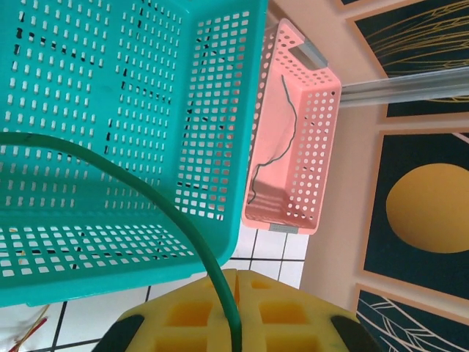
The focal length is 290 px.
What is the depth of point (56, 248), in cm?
24.3
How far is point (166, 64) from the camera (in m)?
0.365
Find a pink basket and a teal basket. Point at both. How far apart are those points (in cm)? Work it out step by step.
Pink basket: at (283, 197), depth ≈ 56.8 cm
Teal basket: at (147, 82), depth ≈ 34.9 cm
Gap in the image plane ≈ 25.5 cm
Depth gap = 56.8 - 34.9 = 21.9 cm
Straight-line distance = √(gap in the image plane² + depth gap²) = √(25.5² + 21.9²) = 33.6 cm
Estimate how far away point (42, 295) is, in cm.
19.7
